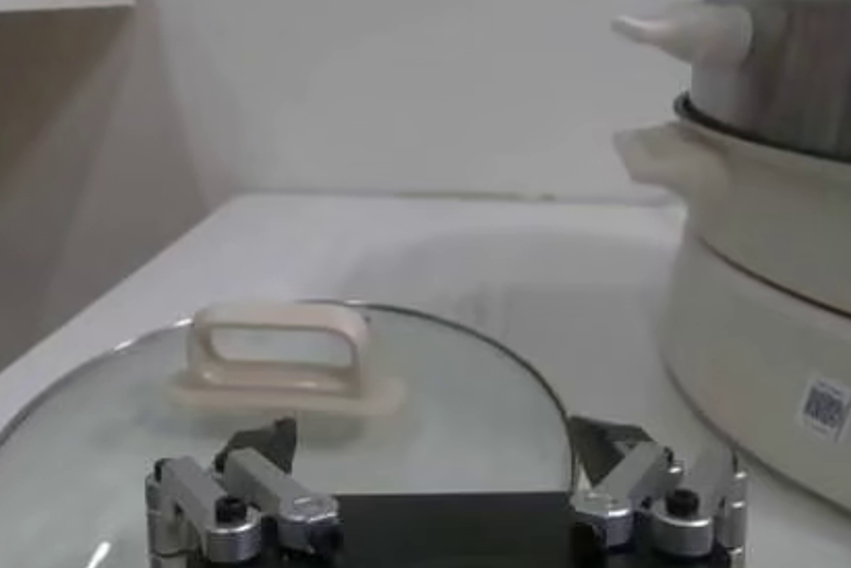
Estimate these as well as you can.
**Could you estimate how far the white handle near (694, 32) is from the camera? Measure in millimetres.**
285 millimetres.

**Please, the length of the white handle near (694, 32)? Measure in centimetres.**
5.5 centimetres.

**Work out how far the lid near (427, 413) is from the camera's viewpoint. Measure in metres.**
0.358 metres.

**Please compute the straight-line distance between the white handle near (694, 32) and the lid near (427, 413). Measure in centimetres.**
21.9 centimetres.

